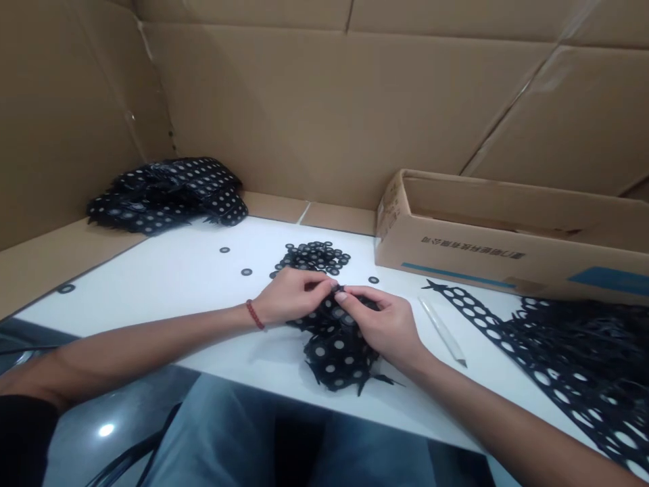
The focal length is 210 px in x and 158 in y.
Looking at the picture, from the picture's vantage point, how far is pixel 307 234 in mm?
504

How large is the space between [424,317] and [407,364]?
0.148 metres

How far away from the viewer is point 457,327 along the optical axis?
1.137ft

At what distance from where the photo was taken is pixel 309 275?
0.258 meters

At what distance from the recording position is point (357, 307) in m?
0.250

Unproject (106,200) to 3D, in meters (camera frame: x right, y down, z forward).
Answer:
(-0.416, -0.109, 0.358)

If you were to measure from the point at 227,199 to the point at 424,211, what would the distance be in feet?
1.686

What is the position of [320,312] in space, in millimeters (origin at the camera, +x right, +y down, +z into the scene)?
(-7, 110, 260)

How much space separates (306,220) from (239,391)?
1.589 ft

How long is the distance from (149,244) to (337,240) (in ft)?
1.280

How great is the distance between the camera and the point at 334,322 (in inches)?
10.35

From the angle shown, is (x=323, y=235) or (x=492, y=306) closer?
(x=492, y=306)

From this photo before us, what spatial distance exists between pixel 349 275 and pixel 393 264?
95mm

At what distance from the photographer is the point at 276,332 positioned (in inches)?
11.12

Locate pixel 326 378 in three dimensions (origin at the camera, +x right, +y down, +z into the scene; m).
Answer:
(0.001, 0.189, 0.228)

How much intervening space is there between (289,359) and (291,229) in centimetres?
34.5

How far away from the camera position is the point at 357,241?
19.95 inches

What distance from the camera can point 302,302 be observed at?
0.235 m

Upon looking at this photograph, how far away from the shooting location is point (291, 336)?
0.281 metres
